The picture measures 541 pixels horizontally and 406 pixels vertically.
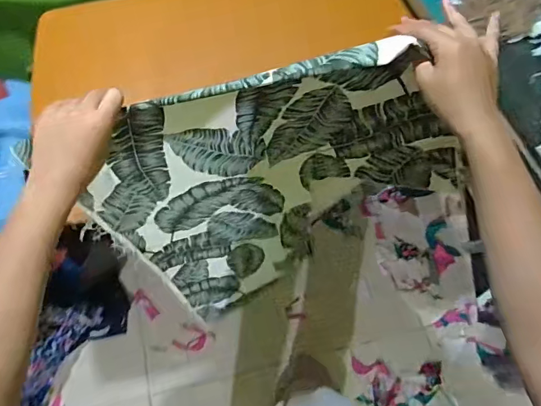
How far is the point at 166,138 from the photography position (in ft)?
1.67

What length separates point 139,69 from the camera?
34.62 inches

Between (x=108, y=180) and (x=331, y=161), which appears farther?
(x=331, y=161)

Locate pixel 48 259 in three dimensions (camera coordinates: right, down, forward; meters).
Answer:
(-0.187, 0.047, 0.348)

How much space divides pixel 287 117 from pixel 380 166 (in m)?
0.16

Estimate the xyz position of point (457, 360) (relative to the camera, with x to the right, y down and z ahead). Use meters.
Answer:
(0.488, 0.409, 1.258)

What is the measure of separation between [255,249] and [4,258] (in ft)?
1.74

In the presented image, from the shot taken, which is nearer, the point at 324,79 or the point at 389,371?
the point at 324,79

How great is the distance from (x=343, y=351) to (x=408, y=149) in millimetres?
829

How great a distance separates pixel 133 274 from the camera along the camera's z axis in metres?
1.26

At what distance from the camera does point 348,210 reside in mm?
1386

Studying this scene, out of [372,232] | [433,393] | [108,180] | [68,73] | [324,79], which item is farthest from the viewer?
[372,232]

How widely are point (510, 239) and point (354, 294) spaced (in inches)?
37.89

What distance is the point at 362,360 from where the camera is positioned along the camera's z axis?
1.25m

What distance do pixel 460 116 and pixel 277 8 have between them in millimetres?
574

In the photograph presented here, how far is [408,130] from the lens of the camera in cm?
55.2

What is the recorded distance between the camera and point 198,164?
56.2 cm

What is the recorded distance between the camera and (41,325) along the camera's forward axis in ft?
3.34

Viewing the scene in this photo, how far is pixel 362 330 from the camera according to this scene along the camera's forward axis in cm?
128.4

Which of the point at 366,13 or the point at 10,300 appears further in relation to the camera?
the point at 366,13

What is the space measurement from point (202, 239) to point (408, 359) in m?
0.80

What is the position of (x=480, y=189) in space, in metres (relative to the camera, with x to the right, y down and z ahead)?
(0.185, -0.015, 0.406)

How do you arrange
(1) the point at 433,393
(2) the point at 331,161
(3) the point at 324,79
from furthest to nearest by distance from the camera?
(1) the point at 433,393 → (2) the point at 331,161 → (3) the point at 324,79
